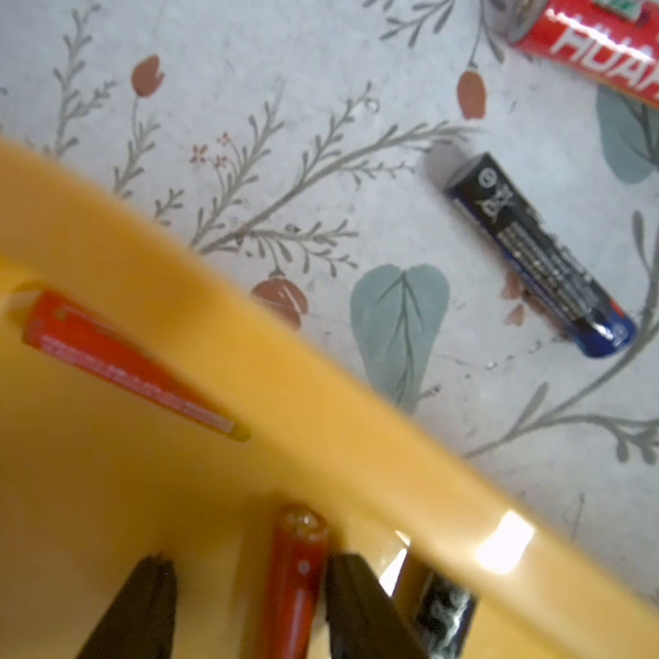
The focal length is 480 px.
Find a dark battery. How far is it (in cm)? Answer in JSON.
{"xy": [482, 190], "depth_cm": 8.7}
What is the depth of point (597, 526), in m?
0.100
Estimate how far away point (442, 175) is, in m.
0.091
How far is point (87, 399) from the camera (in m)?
0.092
